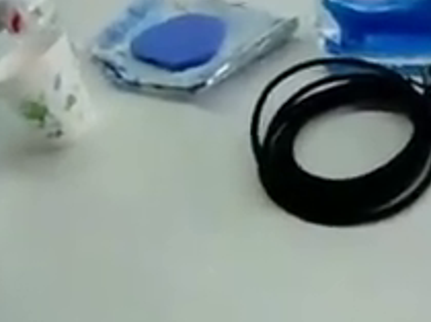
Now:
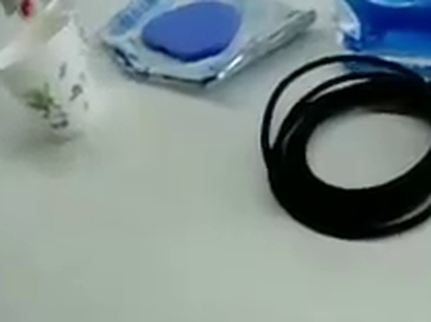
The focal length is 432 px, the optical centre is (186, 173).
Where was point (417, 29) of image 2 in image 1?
[395, 31]
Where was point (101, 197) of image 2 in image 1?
[99, 201]
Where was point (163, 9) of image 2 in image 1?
[150, 22]
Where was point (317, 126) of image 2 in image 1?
[302, 125]
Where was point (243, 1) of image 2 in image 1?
[227, 12]
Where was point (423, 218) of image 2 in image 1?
[407, 204]
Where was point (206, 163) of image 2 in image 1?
[198, 164]
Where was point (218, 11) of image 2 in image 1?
[203, 23]
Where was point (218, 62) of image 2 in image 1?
[206, 70]
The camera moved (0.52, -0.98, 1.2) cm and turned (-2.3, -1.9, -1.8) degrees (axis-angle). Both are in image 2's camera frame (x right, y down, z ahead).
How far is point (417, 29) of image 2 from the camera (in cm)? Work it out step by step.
In image 1: (395, 31)
Lens distortion: too large to triangulate
Depth ≈ 25.0 cm
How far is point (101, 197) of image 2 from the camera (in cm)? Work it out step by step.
In image 1: (99, 201)
Lens distortion: small
With the camera's turn undone = (99, 201) rotated by (2.3, 1.9, 1.8) degrees = (113, 181)
Parallax in y = 181 − 197 = -16 px
Pixels from centre = 181 − 173 = 8 px
Depth = (focal length × move down − pixels from centre × move ahead) ÷ parallax = (432 × (-0.98) − 8 × 1.2) ÷ (-16) = (-423.36 − 9.6) ÷ (-16) = -432.96 ÷ (-16) = 27.1 cm
